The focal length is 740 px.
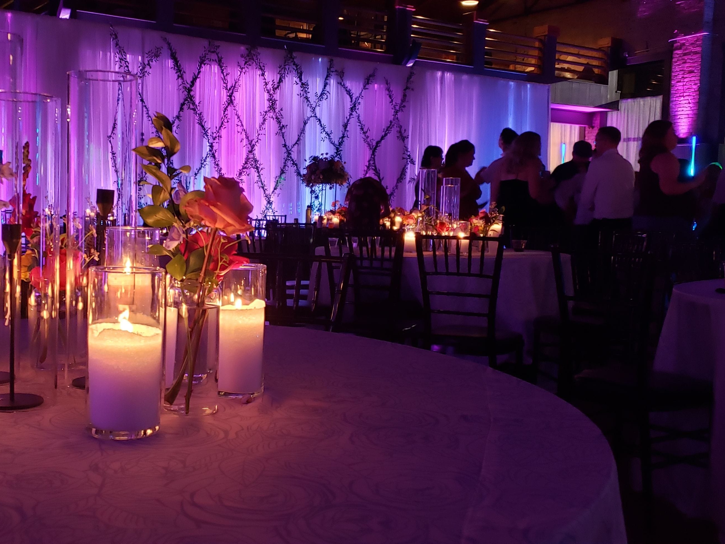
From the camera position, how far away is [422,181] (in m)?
5.15

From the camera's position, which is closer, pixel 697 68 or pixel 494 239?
pixel 494 239

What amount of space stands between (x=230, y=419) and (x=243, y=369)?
0.36 feet

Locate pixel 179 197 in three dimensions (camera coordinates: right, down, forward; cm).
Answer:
(-23, -10, 93)

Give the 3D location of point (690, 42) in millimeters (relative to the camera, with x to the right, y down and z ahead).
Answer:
(5213, -3663, 12451)

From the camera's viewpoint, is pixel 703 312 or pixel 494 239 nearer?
pixel 703 312

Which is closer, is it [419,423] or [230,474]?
[230,474]

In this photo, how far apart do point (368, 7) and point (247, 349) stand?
13796mm

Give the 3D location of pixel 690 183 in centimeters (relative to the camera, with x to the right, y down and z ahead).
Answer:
(242, -66, 578)

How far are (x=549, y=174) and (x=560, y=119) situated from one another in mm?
7099

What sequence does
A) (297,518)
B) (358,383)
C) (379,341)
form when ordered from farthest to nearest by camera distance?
(379,341)
(358,383)
(297,518)

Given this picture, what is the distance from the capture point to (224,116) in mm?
9605

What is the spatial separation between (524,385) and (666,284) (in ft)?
10.7

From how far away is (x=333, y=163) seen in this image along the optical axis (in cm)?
934

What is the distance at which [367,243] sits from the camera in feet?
14.2

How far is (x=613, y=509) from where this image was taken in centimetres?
72

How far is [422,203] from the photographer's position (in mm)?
5058

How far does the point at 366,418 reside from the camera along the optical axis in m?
0.92

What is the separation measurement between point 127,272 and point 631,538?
87.2 inches

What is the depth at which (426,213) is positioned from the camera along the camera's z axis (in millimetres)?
4965

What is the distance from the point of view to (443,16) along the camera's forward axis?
15.7m

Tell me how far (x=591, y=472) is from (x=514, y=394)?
32cm

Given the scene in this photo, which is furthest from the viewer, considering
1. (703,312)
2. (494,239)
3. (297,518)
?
(494,239)
